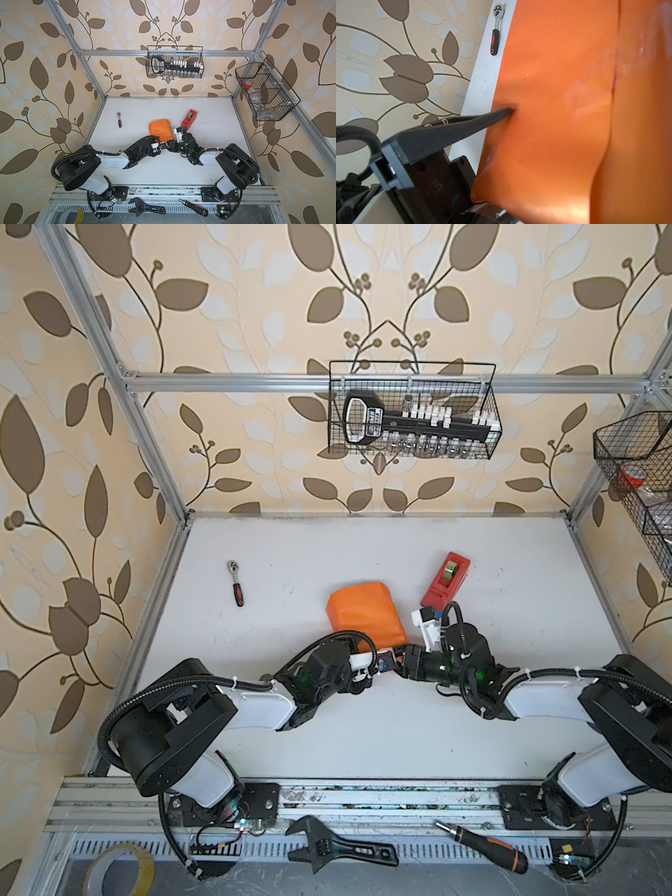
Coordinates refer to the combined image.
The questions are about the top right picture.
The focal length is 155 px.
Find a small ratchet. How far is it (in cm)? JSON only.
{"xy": [496, 28], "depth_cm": 42.2}
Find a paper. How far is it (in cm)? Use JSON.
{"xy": [559, 110], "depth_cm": 7.9}
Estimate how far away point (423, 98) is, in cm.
57.3
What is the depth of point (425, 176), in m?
0.12
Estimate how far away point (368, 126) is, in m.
0.51
